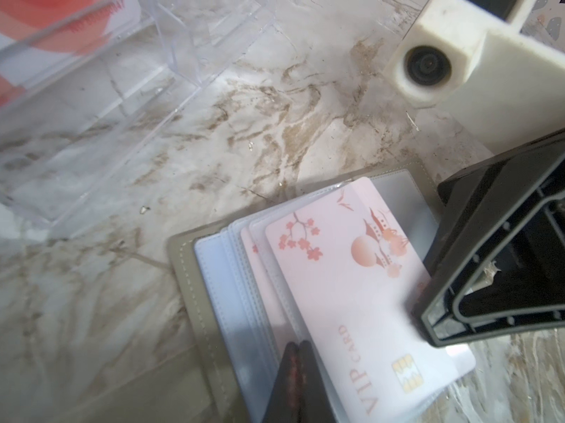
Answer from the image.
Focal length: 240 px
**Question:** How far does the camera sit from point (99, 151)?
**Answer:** 115 mm

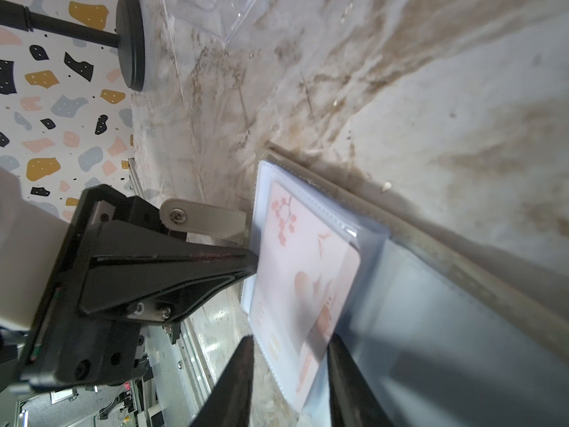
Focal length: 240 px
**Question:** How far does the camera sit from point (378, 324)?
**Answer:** 85 mm

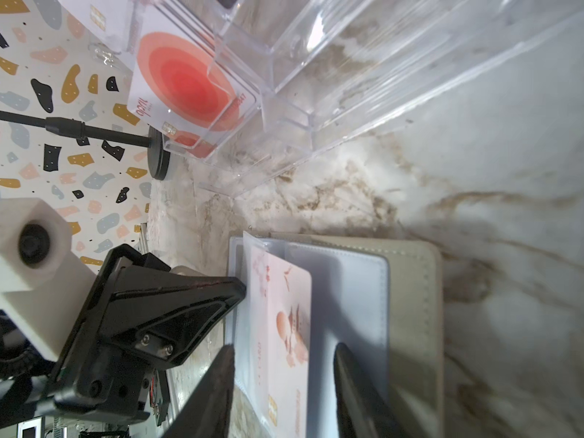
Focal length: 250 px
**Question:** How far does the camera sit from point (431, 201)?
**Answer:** 84 mm

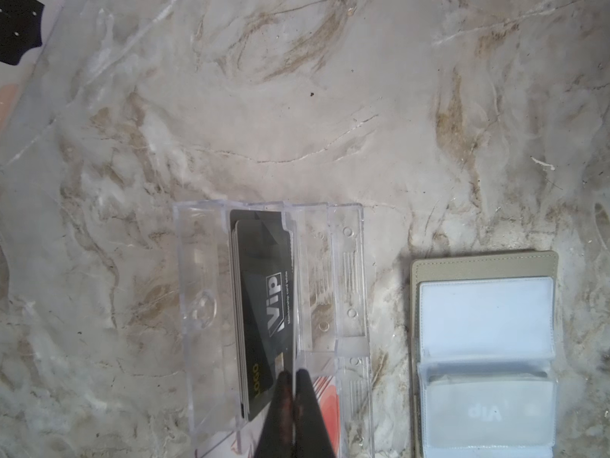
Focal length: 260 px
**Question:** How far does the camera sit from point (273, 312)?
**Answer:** 129 mm

